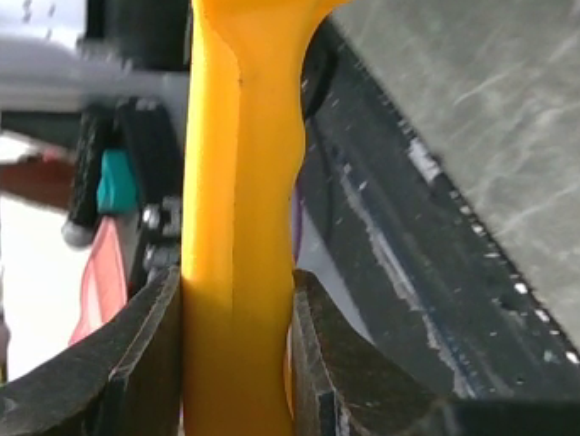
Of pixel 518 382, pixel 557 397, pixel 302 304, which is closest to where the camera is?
pixel 302 304

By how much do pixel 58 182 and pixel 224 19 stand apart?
0.890 meters

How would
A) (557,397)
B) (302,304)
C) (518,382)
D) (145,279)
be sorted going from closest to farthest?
(302,304)
(557,397)
(518,382)
(145,279)

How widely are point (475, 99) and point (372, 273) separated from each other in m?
0.131

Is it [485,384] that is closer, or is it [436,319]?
[485,384]

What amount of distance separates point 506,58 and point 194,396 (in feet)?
0.814

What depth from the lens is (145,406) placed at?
0.296 feet

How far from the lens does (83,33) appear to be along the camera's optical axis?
47.5cm

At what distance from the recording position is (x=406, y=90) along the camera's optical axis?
38.6 centimetres

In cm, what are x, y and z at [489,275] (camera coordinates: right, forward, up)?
(9.6, 32.8, -2.8)

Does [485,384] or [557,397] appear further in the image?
[485,384]

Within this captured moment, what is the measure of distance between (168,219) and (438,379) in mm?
409

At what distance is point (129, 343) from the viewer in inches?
3.77

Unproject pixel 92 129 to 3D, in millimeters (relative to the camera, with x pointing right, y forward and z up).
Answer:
(-242, 804, 108)

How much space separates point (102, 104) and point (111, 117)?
0.077 ft

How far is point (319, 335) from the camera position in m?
0.101

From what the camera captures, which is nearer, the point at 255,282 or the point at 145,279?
the point at 255,282

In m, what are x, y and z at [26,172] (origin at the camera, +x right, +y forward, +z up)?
(-0.381, 0.943, 0.066)

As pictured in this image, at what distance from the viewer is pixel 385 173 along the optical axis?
40.6cm

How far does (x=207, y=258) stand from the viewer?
12.6 centimetres

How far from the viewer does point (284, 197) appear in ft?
0.418

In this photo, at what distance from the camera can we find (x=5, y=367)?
2.507 metres

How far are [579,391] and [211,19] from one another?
0.235m
